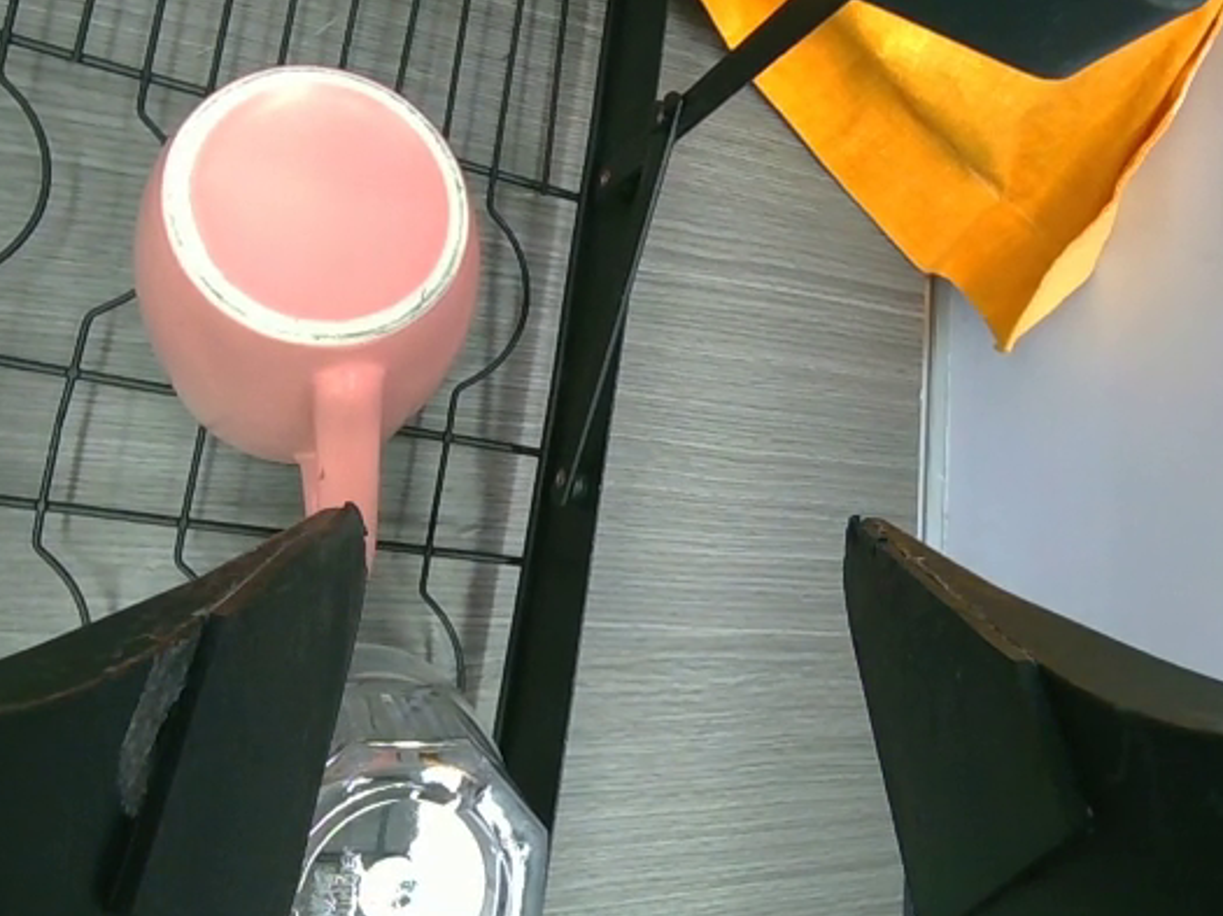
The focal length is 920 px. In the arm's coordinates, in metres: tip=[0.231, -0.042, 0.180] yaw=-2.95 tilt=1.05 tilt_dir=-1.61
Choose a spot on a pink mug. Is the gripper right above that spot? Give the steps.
Pink mug: at (306, 250)
Where the gripper would land: (424, 537)
Error right in the image: about -0.046 m
Error up in the image: about 0.055 m
Image right, in the arm's axes = (cos(yaw), sin(yaw)) = (cos(-2.95), sin(-2.95)) = (-0.982, -0.190)
Image up, in the arm's axes = (-sin(yaw), cos(yaw)) = (0.190, -0.982)
Move = error right * image right + error up * image up = -0.046 * (-0.982, -0.190) + 0.055 * (0.190, -0.982) = (0.056, -0.045) m
New position = tip + move = (0.231, -0.042) + (0.056, -0.045) = (0.287, -0.087) m
Distance to move = sqrt(0.056^2 + (-0.045)^2) = 0.072 m
Lined up (within 0.02 m)? 0.072 >= 0.02, so no
